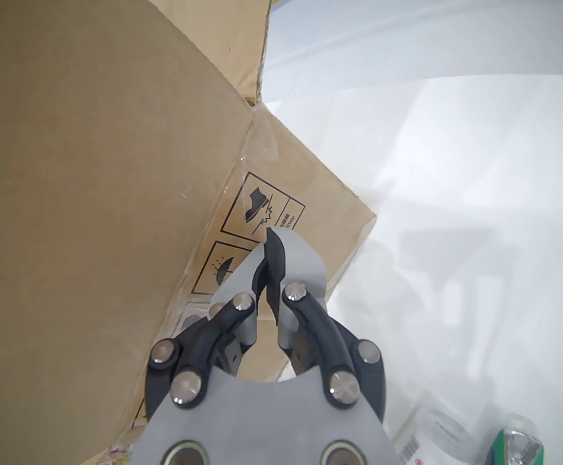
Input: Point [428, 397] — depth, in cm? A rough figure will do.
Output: 15 cm
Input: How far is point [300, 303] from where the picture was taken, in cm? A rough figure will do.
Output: 8 cm
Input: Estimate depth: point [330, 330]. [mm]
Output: 68 mm
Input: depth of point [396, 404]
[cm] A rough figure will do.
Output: 16 cm
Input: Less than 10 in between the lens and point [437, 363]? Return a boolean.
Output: True
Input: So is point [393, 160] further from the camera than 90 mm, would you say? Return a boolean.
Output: True
